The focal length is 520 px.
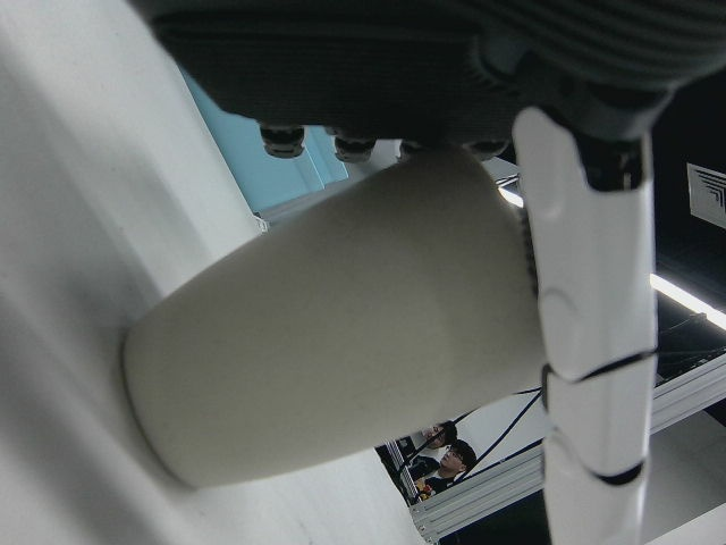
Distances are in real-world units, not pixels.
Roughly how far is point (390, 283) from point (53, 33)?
0.185 m

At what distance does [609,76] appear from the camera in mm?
61

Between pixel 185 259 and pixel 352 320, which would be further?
pixel 185 259

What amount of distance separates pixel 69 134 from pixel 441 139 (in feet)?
0.457

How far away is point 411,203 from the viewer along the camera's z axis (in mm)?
124

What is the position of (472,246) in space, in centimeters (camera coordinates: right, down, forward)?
(2.4, -0.5, 11.7)

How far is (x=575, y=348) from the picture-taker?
0.275 feet

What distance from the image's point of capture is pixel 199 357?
0.128 m

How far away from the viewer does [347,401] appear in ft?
0.404

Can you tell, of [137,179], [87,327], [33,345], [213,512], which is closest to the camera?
[33,345]

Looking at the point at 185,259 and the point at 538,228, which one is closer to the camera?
the point at 538,228

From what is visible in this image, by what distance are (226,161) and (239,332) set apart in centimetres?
48.7

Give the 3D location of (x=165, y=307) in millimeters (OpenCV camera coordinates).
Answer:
(-54, 10, 142)

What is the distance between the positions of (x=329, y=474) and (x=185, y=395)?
0.805 ft

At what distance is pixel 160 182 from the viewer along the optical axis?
0.872 ft

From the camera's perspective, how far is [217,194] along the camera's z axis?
0.414 m

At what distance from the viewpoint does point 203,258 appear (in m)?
0.283

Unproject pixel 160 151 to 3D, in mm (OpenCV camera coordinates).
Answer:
(-116, -67, 297)

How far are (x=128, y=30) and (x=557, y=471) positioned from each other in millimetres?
391

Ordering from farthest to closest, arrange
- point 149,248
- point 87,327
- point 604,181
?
point 149,248
point 87,327
point 604,181

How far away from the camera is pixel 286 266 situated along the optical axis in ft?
0.417

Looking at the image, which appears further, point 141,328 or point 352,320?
point 141,328

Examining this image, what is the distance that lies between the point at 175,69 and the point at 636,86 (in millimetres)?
521
